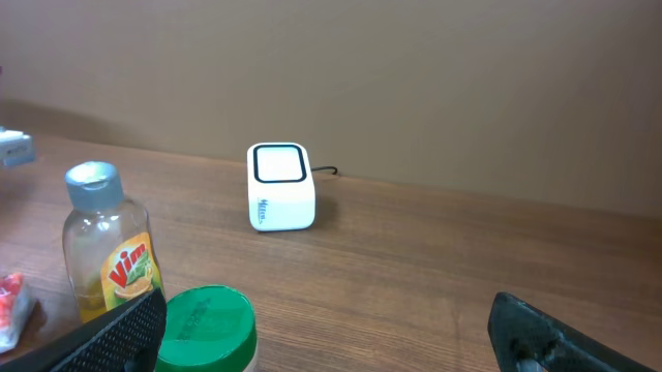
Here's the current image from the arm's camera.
(1) Is the point at (x=31, y=159) set back farther from the camera than the point at (x=209, y=22)?
Solution: Nope.
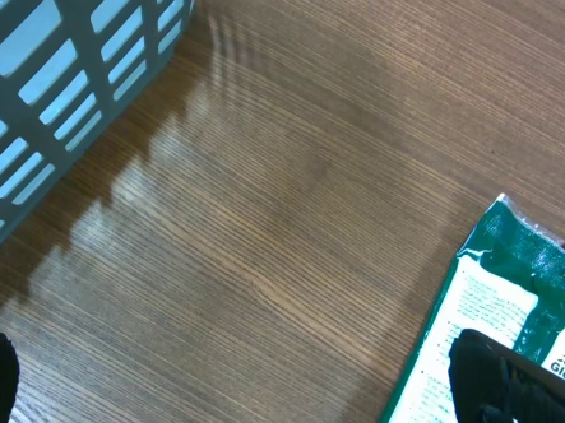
(2) Is the point at (x=343, y=158) set back farther from the camera than the point at (x=537, y=15)?
Solution: Nope.
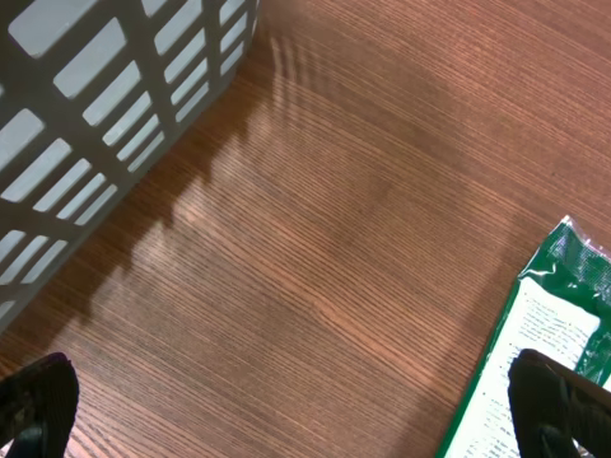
(3) Is the point at (x=360, y=200) set back farther from the camera than the point at (x=40, y=256)?
Solution: Yep.
